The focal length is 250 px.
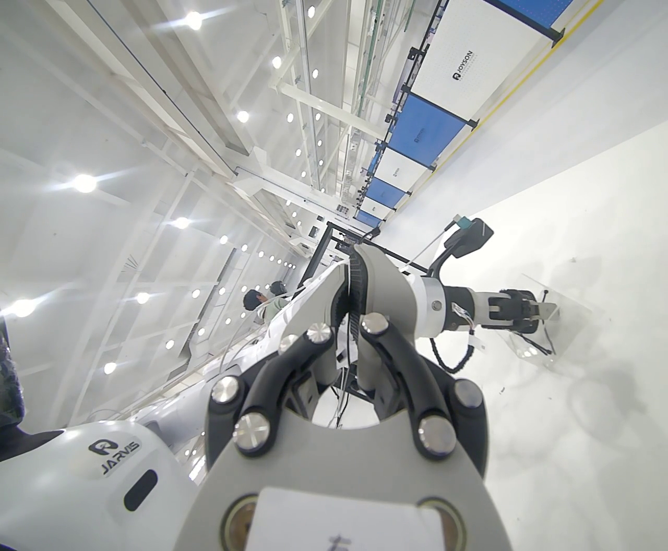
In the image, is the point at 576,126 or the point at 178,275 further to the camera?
the point at 178,275

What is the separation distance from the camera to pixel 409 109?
327.6 cm

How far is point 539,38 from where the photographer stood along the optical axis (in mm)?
2184

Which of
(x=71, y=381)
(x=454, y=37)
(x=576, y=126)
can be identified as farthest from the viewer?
(x=71, y=381)

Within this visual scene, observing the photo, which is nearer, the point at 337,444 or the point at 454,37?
the point at 337,444

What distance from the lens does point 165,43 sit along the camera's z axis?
2.202 metres

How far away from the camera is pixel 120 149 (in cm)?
254.9

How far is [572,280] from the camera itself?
326 mm

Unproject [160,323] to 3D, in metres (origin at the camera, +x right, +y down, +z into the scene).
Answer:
(-3.099, 1.033, 4.255)

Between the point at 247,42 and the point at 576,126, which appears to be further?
the point at 247,42

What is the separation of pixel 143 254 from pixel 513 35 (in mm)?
4963

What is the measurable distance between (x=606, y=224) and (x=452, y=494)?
42.9 centimetres

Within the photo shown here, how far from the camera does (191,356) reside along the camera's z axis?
5461 millimetres

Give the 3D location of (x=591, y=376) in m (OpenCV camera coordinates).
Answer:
(0.269, 0.119, 0.249)

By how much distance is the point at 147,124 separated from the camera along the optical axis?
2.716m

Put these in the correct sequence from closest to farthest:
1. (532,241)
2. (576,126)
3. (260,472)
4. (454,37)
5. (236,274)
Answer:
(260,472)
(532,241)
(576,126)
(454,37)
(236,274)

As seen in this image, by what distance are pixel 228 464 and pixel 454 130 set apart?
13.177 ft

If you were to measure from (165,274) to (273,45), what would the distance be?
3908mm

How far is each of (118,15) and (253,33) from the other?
186.6cm

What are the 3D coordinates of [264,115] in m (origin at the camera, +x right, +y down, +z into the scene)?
(-1.254, -2.561, 4.234)

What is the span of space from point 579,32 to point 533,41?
0.444m

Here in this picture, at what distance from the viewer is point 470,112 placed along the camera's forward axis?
2.931m

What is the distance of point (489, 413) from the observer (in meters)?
0.354
